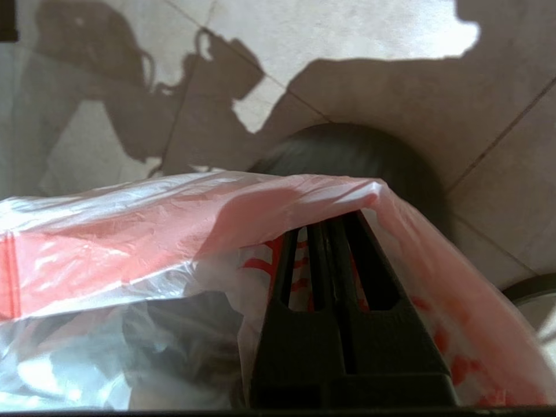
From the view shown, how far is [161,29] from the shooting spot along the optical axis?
1.448 feet

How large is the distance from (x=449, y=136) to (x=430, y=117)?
2.5 centimetres

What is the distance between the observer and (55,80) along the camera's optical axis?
57.0 cm

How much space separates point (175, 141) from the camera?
500 millimetres

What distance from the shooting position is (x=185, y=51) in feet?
1.44

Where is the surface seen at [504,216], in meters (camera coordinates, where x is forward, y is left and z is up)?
(0.336, -0.209, -0.008)

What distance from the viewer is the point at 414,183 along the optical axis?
33.8 cm

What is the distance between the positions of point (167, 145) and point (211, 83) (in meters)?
0.12

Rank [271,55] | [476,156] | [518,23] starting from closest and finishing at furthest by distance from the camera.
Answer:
[518,23], [476,156], [271,55]

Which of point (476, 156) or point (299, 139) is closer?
point (476, 156)

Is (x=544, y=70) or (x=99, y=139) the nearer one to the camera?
(x=544, y=70)

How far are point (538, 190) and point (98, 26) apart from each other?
0.54m

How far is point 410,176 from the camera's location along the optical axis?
1.111 ft

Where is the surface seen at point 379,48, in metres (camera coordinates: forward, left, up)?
(0.333, -0.092, 0.144)

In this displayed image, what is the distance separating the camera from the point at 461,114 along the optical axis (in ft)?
1.05

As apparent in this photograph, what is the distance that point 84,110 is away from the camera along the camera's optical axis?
22.27 inches

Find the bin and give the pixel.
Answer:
[350,152]

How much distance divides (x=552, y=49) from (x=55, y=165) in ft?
2.33
